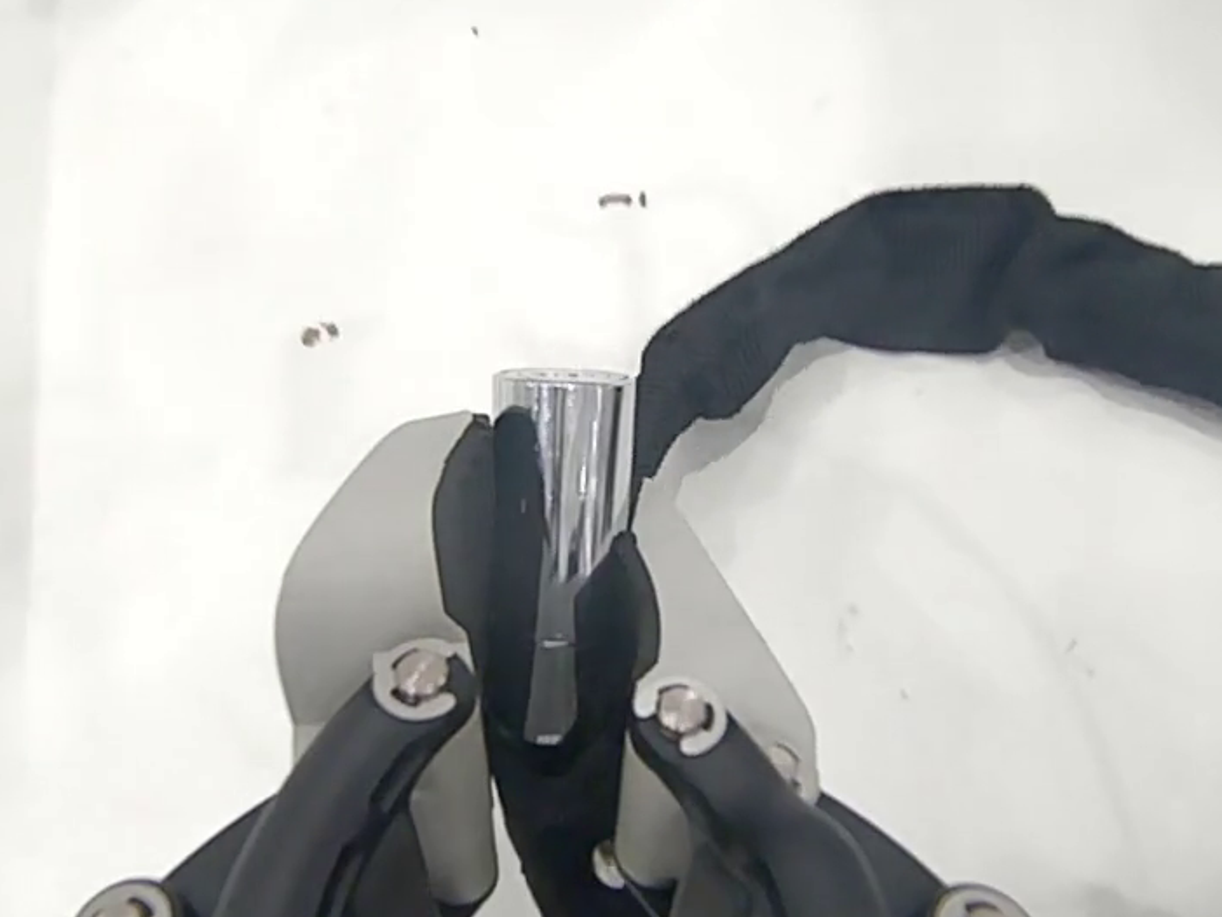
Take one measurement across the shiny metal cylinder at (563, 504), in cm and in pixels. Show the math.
Physical size ~ 4.8 cm
Opposite edges: (563, 370), (563, 734)
Apparent size = 734 - 370 = 364 px
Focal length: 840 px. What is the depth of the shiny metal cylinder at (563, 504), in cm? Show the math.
Distance = focal length * physical size / apparent size = 840 * 4.8 / 364 = 11.1 cm
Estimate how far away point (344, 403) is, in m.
0.192
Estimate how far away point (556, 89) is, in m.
0.221
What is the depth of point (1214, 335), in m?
0.151
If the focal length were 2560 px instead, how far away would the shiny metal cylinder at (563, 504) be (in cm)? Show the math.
Distance = focal length * physical size / apparent size = 2560 * 4.8 / 364 = 33.8 cm
